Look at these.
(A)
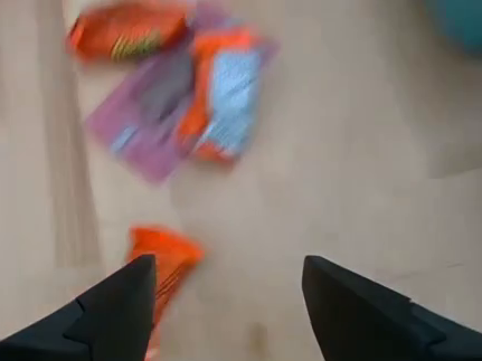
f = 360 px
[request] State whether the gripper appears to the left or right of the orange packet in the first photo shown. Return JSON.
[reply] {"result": "right"}
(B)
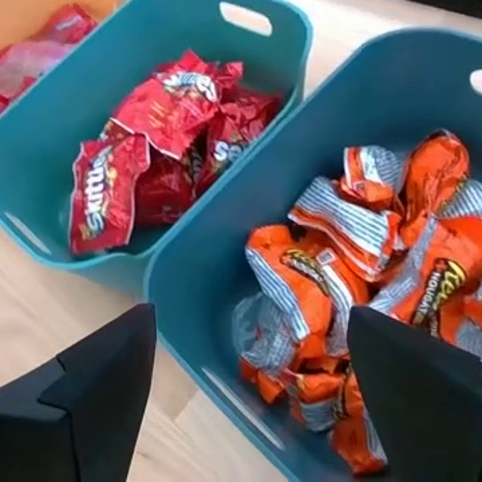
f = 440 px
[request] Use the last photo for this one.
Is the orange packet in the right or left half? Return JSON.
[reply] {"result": "right"}
